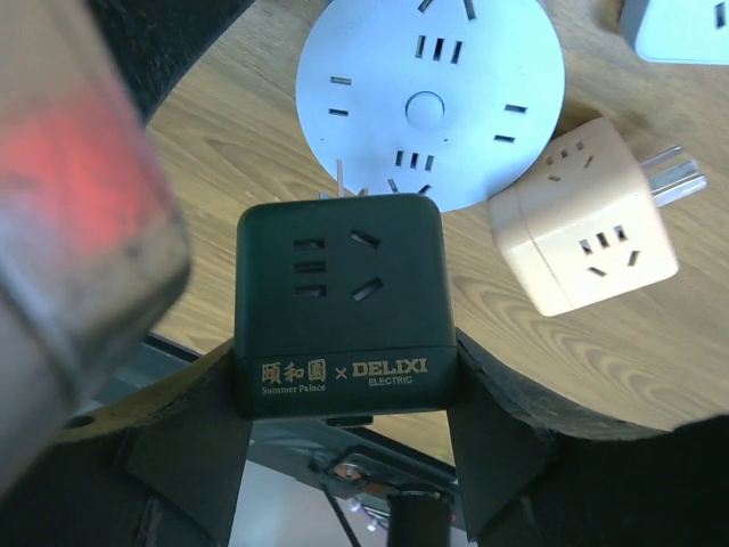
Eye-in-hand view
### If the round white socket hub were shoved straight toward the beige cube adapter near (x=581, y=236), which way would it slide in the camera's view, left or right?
Right

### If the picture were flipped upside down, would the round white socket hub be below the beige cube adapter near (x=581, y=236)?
Yes

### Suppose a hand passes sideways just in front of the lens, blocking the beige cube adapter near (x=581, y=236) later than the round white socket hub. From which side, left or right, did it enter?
Left

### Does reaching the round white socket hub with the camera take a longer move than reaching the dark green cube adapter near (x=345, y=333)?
Yes

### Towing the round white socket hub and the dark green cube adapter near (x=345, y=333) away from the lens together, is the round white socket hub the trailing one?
No

